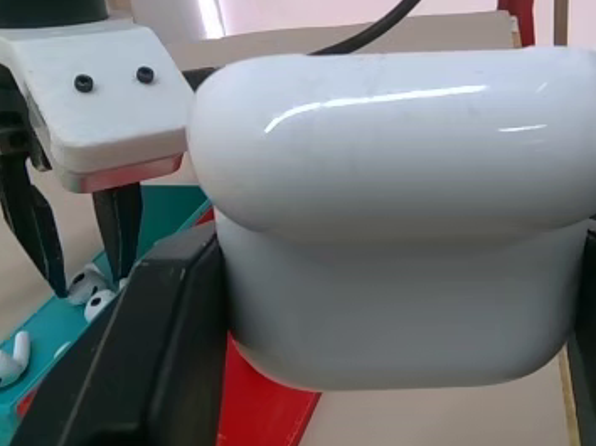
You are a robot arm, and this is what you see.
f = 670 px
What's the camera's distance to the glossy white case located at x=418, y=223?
Around 76 millimeters
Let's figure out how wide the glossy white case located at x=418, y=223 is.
Around 47 millimeters
